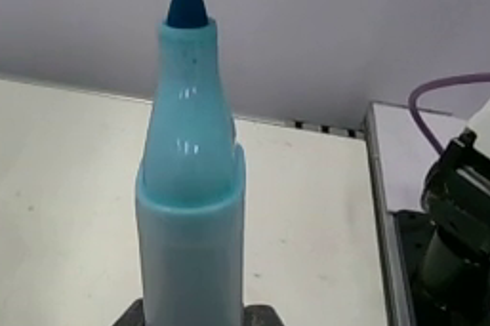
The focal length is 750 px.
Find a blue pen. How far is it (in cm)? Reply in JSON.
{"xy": [193, 166], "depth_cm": 9.6}
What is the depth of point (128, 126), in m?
0.742
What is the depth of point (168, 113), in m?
0.095
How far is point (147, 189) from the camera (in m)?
0.100
